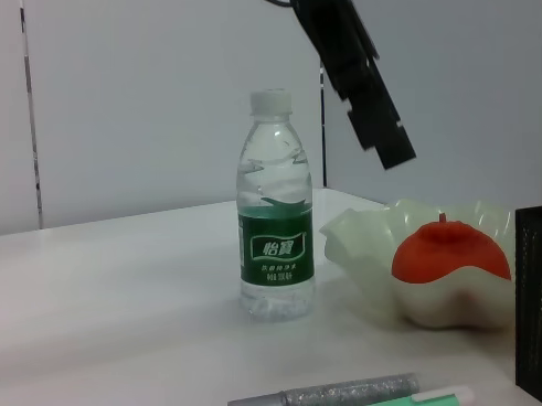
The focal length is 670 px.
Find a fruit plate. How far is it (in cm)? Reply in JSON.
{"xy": [469, 298], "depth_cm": 46.1}
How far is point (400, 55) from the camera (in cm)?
85.5
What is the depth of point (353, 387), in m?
0.395
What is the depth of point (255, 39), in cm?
96.3
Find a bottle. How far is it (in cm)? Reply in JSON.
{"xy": [275, 190], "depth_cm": 51.0}
